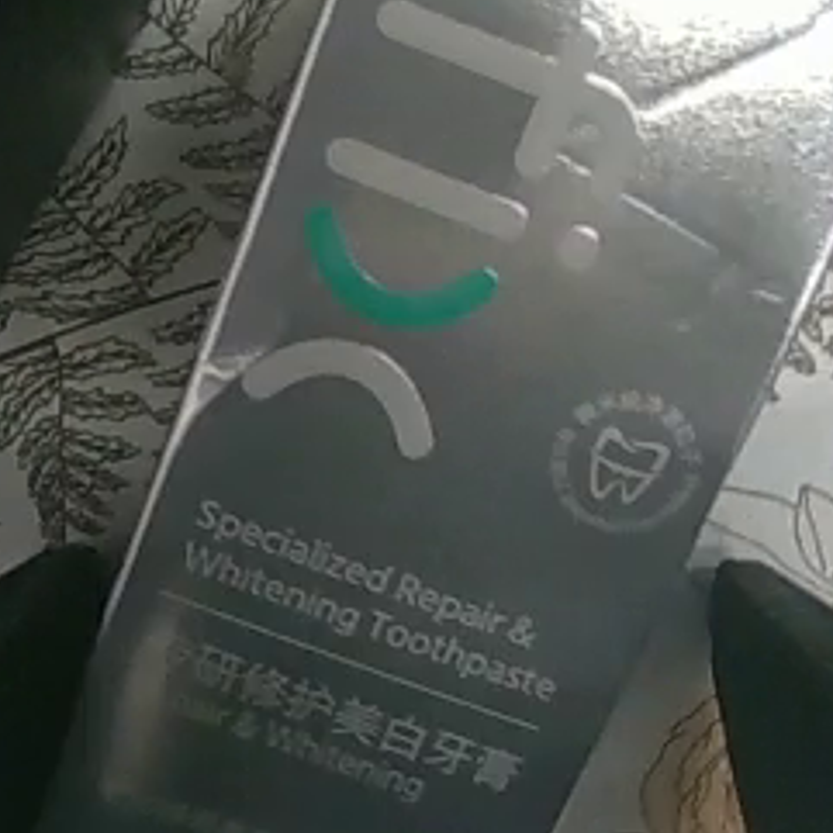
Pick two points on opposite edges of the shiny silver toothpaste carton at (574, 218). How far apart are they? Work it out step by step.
True size ≈ 4.1 cm
Endpoints: (302, 92), (794, 321)
Apparent size = √((794 − 302)² + (321 − 92)²) = 543 px
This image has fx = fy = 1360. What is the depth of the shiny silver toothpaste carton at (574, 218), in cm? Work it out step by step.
Distance = focal length × true size ÷ apparent size = 1360 × 4.1 ÷ 543 = 10.3 cm
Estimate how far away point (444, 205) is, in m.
0.103
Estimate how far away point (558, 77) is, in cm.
10.0
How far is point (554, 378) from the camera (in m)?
0.106
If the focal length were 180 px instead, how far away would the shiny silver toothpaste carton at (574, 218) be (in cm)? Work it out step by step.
Distance = focal length × true size ÷ apparent size = 180 × 4.1 ÷ 543 = 1.4 cm
